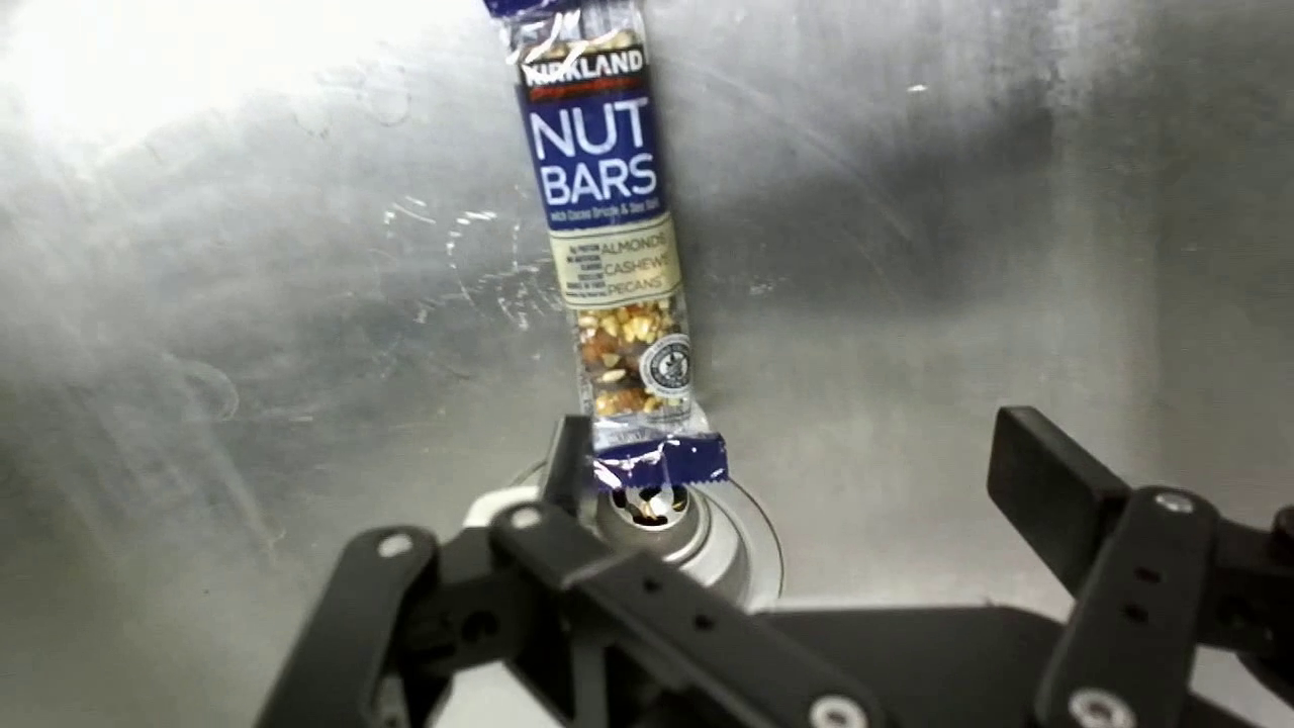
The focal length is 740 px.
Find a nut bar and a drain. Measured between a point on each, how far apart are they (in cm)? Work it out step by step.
Nut bar: pixel (608, 233), depth ≈ 20.6 cm
Drain: pixel (722, 546), depth ≈ 29.3 cm
Offset across the image ≈ 11.7 cm
Depth offset = 29.3 − 20.6 = 8.7 cm
Total distance = √(offset across the image² + depth offset²) = √(11.7² + 8.7²) = 14.6 cm
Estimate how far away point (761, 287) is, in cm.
22.8
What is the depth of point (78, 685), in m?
0.278
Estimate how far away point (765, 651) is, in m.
0.078
